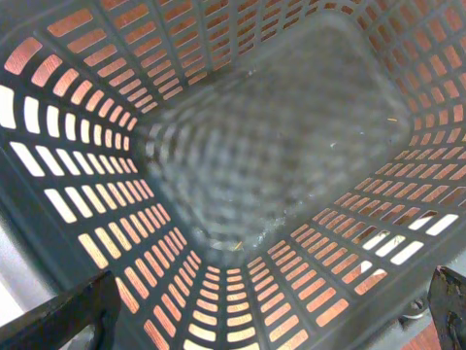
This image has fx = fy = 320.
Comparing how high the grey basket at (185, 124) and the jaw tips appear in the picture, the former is higher.
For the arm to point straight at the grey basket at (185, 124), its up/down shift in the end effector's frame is 5 centimeters down.
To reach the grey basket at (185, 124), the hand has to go left.
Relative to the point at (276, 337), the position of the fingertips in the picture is higher.
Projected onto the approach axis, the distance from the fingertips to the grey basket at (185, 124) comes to 34 centimeters.
